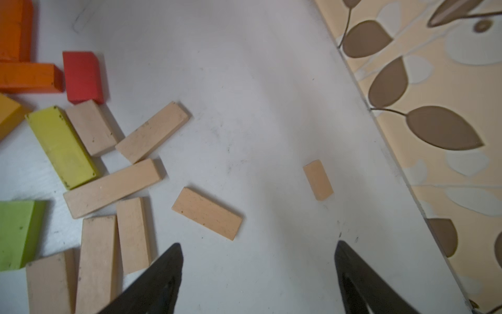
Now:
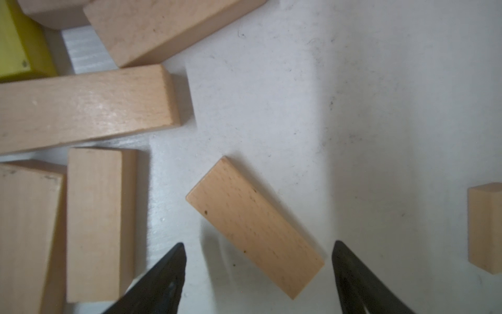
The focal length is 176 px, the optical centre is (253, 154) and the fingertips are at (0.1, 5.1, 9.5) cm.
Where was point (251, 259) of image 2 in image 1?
[208, 227]
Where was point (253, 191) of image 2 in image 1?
[201, 196]
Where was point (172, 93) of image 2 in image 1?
[156, 167]
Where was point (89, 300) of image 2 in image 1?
[134, 271]
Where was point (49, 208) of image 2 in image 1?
[111, 231]
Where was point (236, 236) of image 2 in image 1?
[198, 218]
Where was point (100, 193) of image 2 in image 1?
[132, 218]
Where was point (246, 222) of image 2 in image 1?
[201, 210]
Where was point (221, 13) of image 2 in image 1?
[170, 132]
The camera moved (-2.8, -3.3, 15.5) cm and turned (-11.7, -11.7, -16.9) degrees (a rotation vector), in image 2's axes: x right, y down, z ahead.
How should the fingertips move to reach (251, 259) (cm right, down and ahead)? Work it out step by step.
Match in image 1: (208, 227)
Lens distortion: small
Without the rotation = (208, 227) rotated by (11.7, 11.7, 16.9) degrees = (233, 177)
Shift in y = 177 − 259 = -82 px
Pixels from centre = 177 − 154 = 23 px
Depth = (focal length × move down − pixels from centre × move ahead) ÷ shift = (176 × (-3.3) − 23 × 15.5) ÷ (-82) = (-580.8 − 356.5) ÷ (-82) = -937.3 ÷ (-82) = 11.4 cm
Right of the camera ≈ -0.1 cm
Down from the camera ≈ 6.4 cm
Offset = (right, down, depth) − fingertips = (-0.1, 6.4, 11.4) − (0.1, 5.1, 9.5) = (-0.2, 1.3, 1.9) cm
Between the fingers? no
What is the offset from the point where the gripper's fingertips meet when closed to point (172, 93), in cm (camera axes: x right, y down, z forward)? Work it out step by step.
Match in image 1: (156, 167)
Lens distortion: small
Without the rotation = (156, 167) rotated by (11.7, 11.7, 16.9) degrees = (202, 110)
Shift in x = 202 − 172 = 30 px
Pixels from centre = 202 − 253 = -51 px
Depth = (focal length × move right − pixels from centre × move ahead) ÷ shift = (176 × (-2.8) − (-51) × 15.5) ÷ 30 = (-492.8 − (-790.5)) ÷ 30 = 297.7 ÷ 30 = 9.9 cm
Right of the camera ≈ -4.6 cm
Down from the camera ≈ -3.2 cm
Offset = (right, down, depth) − fingertips = (-4.6, -3.2, 9.9) − (0.1, 5.1, 9.5) = (-4.7, -8.3, 0.4) cm
Between the fingers? no
